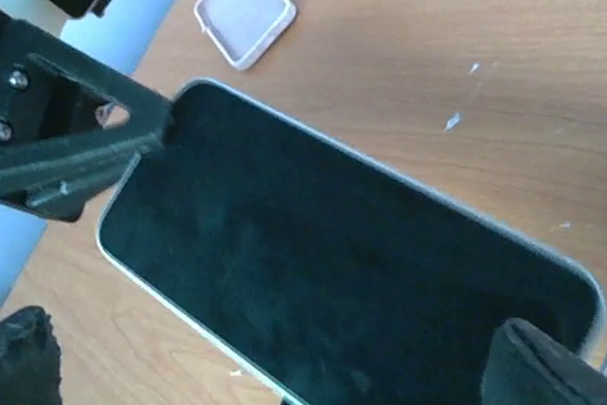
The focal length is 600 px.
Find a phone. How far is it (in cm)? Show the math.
Position in the image: (362, 290)
Opposite edges: (276, 387), (408, 180)
Size in pixels = √((408 − 276)² + (387 − 180)²) = 246 px
Physical size ≈ 7.1 cm
Depth = focal length × physical size ÷ size in pixels = 600 × 7.1 ÷ 246 = 17.3 cm
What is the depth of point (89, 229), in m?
0.574
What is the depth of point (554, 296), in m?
0.156
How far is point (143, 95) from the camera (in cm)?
21.1
